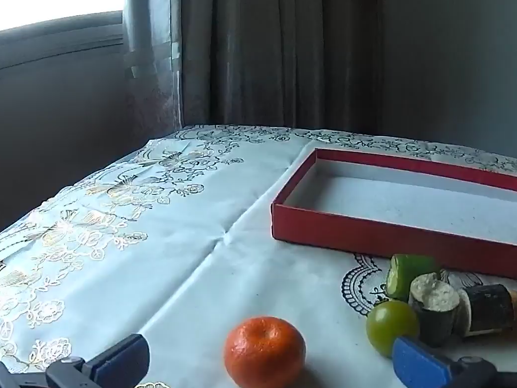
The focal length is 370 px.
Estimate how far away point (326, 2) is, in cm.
100.7
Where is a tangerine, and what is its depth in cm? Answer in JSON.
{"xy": [264, 350], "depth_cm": 18.5}
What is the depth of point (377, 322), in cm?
20.8
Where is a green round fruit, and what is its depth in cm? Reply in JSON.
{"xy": [391, 319], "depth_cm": 20.5}
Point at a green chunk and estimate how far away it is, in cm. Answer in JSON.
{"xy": [405, 265], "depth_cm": 25.0}
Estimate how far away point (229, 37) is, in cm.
71.9
